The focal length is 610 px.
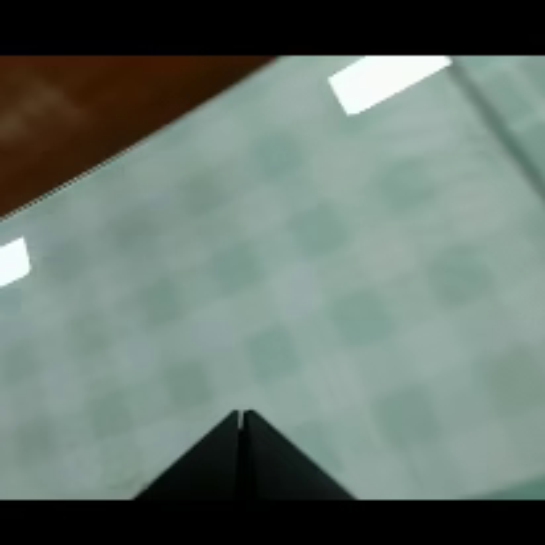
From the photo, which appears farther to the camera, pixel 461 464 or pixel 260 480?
pixel 461 464

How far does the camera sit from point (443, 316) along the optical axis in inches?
18.37

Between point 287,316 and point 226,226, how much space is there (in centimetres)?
10.3

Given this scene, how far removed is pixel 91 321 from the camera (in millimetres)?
556

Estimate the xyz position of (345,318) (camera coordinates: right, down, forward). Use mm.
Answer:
(58, 37, 488)

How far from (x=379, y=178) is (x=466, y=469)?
0.778 feet

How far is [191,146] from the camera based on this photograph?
576mm

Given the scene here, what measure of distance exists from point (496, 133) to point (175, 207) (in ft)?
0.910

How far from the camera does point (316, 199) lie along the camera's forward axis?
0.524 metres

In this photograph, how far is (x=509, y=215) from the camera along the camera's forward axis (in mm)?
473

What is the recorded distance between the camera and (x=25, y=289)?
589 mm

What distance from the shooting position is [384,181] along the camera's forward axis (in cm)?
51.1

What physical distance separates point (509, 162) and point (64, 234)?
406 millimetres

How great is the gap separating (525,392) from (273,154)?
285 mm

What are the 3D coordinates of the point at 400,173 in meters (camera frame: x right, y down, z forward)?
(0.104, -0.081, 0.509)

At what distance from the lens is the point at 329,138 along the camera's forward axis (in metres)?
0.535

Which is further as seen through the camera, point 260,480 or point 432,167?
point 432,167

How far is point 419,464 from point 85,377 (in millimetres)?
297

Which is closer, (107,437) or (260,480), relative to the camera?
(260,480)

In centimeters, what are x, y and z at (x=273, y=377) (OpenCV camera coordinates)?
(0.1, 8.5, 49.1)

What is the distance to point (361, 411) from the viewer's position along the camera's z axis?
18.24 inches
